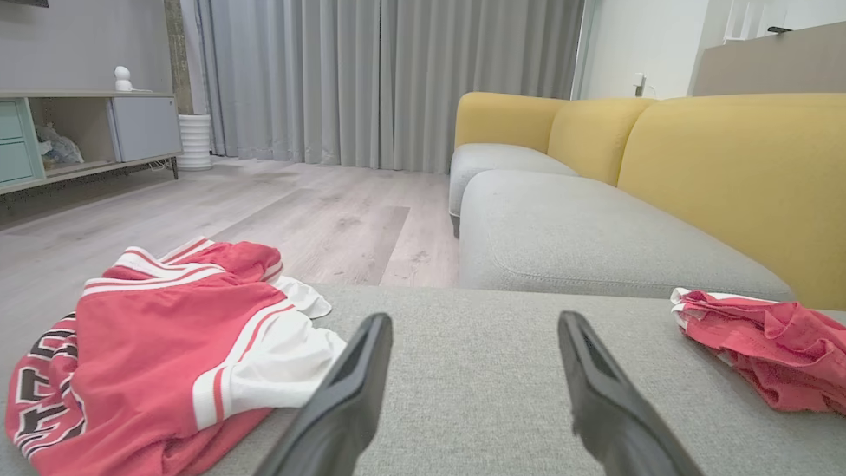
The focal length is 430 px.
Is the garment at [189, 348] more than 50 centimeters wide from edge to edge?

No

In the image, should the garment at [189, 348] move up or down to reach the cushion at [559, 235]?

up

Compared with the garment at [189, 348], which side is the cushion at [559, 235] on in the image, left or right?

right

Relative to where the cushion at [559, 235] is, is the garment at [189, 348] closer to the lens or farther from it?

closer

